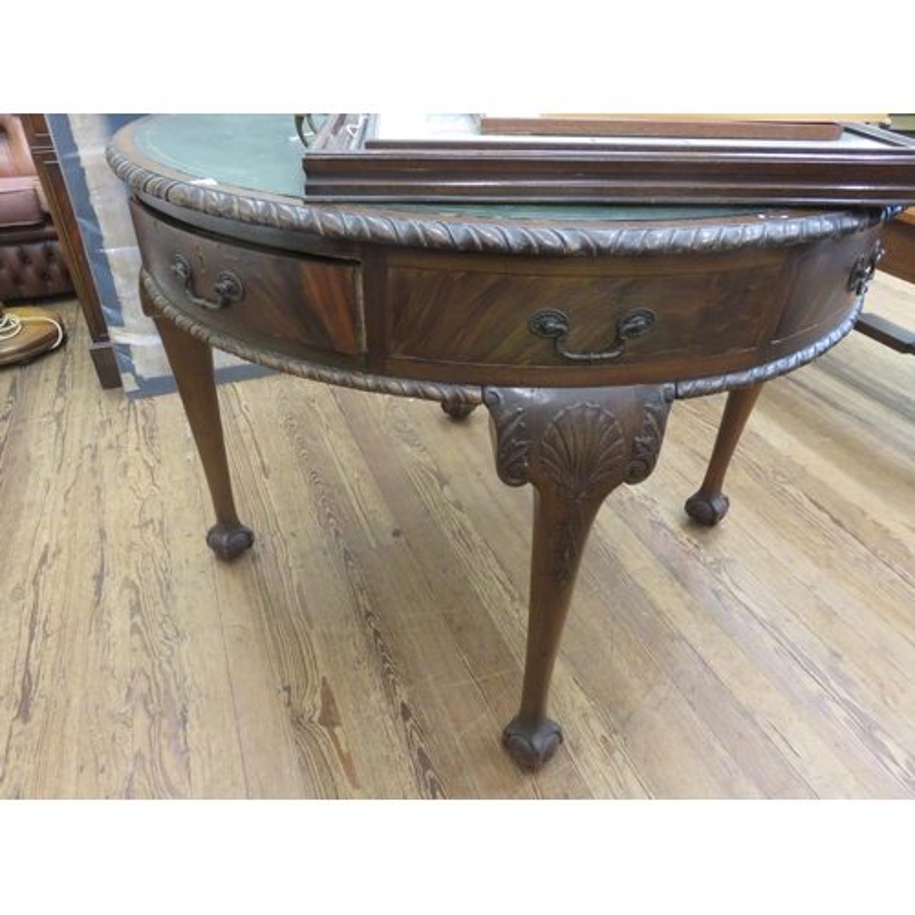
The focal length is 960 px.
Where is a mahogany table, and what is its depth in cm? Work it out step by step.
Location: (487, 324)
Edge pixels: (141, 253), (822, 352)
Apparent span = √((822 - 141)² + (352 - 253)²) = 688 px
Real span ≈ 86.6 cm
Depth = focal length × real span / apparent span = 960 × 86.6 / 688 = 120.8 cm
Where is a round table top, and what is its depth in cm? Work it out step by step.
Location: (279, 185)
Edge pixels: (108, 158), (871, 224)
Apparent span = √((871 - 108)² + (224 - 158)²) = 766 px
Real span ≈ 90.0 cm
Depth = focal length × real span / apparent span = 960 × 90.0 / 766 = 112.8 cm
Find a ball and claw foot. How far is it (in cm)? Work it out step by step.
Location: (531, 742)
Edge pixels: (502, 742), (560, 742)
Apparent span = 560 - 502 = 58 px
Real span ≈ 9.5 cm
Depth = focal length × real span / apparent span = 960 × 9.5 / 58 = 157.2 cm
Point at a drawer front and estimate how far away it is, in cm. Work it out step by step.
Location: (582, 308)
Edge pixels: (392, 319), (769, 304)
Apparent span = √((769 - 392)² + (319 - 304)²) = 377 px
Real span ≈ 45.8 cm
Depth = focal length × real span / apparent span = 960 × 45.8 / 377 = 116.6 cm
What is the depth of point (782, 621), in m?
1.877
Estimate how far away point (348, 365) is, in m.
1.247
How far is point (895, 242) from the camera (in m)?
2.221
